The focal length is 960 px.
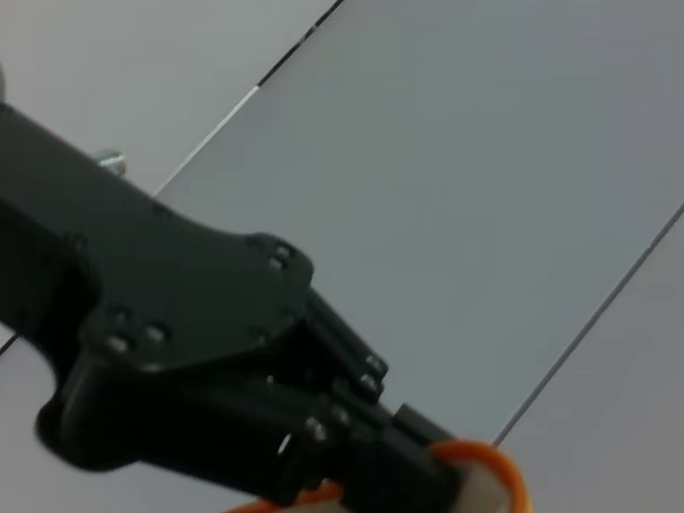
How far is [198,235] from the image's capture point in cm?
18.6

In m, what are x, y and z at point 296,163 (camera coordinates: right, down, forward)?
(-0.038, -0.077, 0.803)

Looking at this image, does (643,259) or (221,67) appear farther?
(221,67)

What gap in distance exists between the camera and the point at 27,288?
0.17 m

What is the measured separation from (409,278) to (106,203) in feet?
1.71

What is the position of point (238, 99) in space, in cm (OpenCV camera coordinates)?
(-9.3, -14.1, 86.5)

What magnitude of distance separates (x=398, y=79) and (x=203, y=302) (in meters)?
0.67

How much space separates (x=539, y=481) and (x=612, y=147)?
0.25 meters

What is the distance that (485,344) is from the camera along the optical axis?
2.119ft

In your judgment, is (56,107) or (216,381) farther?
(56,107)

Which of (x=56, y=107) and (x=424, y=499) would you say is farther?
(x=56, y=107)

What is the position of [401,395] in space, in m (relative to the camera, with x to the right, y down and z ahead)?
(0.040, 0.093, 0.648)

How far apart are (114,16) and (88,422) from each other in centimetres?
65.7

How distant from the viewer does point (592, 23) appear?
0.77 metres

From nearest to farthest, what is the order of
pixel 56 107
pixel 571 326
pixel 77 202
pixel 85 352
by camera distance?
pixel 85 352
pixel 77 202
pixel 571 326
pixel 56 107

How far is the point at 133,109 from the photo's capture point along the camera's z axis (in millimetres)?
799

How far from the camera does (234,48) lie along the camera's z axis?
0.84 metres

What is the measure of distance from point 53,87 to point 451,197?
0.32 metres

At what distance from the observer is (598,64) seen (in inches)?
29.18

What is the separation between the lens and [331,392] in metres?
0.17

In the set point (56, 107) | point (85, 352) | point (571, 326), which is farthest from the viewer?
point (56, 107)

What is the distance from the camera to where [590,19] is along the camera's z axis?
30.26 inches

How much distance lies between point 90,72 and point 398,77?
0.25m
